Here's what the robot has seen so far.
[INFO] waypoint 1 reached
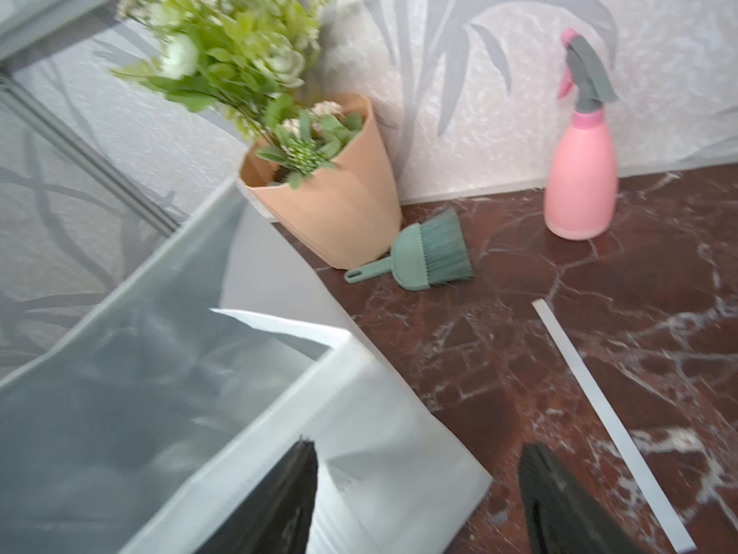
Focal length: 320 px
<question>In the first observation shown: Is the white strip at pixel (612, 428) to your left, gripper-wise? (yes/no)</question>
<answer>no</answer>
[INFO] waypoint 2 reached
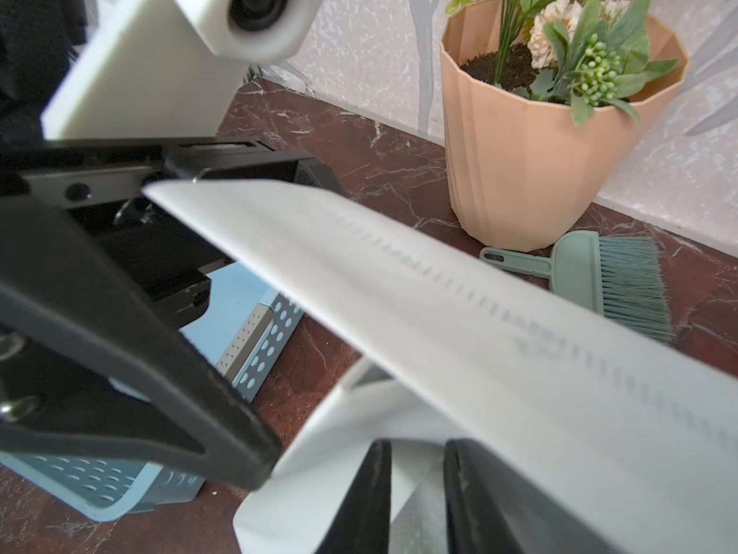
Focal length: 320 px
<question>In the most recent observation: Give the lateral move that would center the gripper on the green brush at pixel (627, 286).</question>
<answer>223 mm to the right</answer>
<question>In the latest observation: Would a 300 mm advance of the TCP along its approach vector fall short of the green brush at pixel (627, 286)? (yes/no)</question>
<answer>no</answer>
